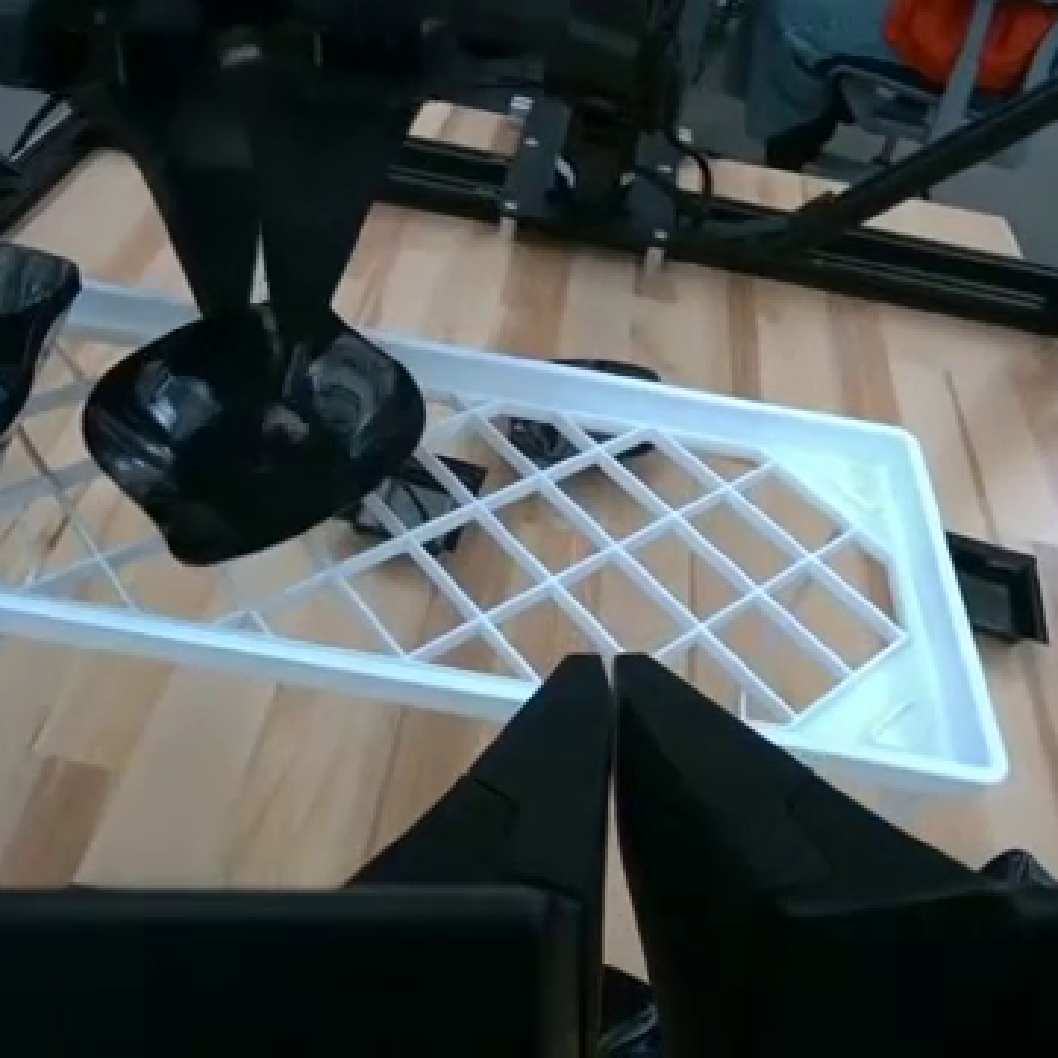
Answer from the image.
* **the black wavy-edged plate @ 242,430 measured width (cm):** 8.2
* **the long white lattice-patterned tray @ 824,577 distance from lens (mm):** 290
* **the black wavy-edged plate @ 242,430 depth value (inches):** 10.0
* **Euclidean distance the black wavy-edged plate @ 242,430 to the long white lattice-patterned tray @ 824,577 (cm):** 17.5
